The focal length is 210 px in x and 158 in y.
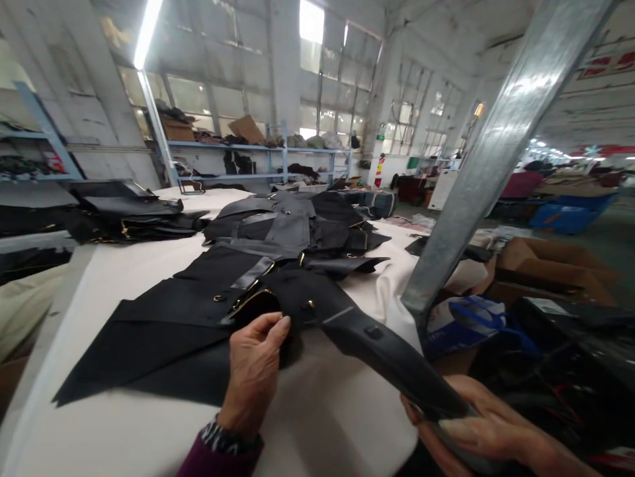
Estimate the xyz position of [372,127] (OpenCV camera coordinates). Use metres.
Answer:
(1.425, -3.825, 5.561)

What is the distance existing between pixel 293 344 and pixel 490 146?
49.9 centimetres

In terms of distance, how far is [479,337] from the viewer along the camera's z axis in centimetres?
69.9

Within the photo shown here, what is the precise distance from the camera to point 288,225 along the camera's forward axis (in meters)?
0.73

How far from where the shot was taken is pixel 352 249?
725 millimetres

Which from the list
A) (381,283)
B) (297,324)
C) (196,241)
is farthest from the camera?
(196,241)

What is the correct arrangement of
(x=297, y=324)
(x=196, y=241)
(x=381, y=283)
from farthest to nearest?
(x=196, y=241)
(x=381, y=283)
(x=297, y=324)

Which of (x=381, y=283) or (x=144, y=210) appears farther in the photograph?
(x=144, y=210)

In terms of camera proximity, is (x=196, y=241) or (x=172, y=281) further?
(x=196, y=241)

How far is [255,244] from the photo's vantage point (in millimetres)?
659

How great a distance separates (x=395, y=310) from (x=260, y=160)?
14.301 feet

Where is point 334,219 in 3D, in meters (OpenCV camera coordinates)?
(0.065, -0.095, 0.810)

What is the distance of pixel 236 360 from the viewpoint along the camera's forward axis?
0.677 feet

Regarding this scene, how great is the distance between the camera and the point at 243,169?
12.868 ft

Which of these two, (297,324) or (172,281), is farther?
(172,281)

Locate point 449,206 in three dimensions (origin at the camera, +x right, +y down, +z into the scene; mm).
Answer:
(209, -67, 339)

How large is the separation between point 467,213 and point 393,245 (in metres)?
0.48

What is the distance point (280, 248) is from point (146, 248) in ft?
1.78

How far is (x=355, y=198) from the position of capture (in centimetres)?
219.5

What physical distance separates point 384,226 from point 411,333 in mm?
702

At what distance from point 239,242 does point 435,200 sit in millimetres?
576

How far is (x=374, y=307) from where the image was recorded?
1.508 feet

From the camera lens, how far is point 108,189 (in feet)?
2.86
